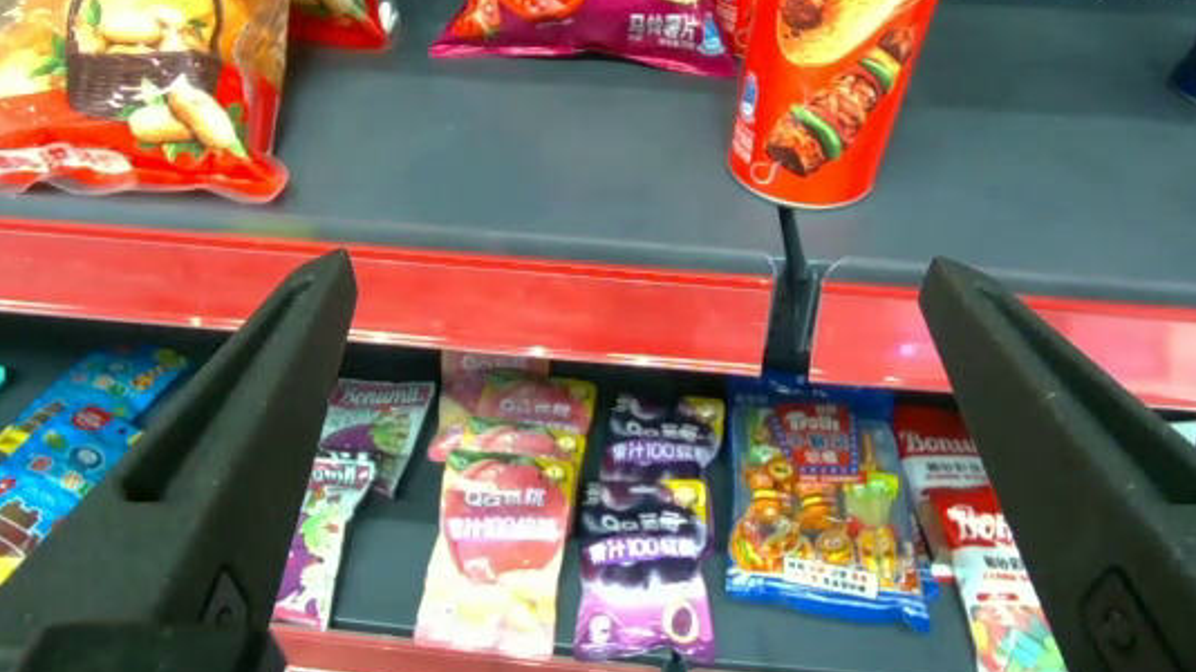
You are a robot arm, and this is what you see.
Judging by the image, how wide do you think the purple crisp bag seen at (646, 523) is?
3.8in wide.
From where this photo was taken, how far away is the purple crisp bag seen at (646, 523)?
Roughly 25.6in from the viewpoint.
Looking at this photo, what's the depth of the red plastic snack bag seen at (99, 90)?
12.2in.
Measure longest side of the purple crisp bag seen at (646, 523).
About 5.6in, I think.
